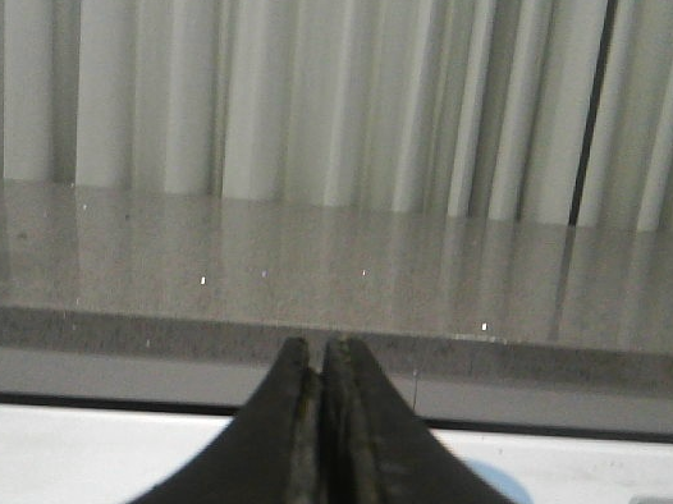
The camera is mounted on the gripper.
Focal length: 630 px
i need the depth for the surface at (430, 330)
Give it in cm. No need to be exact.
It's roughly 60 centimeters from the lens.
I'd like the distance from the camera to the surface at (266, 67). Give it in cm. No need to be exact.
About 112 centimeters.
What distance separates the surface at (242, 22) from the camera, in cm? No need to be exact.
It's roughly 110 centimeters from the lens.
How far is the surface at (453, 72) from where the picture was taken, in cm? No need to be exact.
Roughly 117 centimeters from the viewpoint.
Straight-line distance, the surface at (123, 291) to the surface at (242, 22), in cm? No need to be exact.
It comes to 65 centimeters.
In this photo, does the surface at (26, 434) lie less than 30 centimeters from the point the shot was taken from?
no
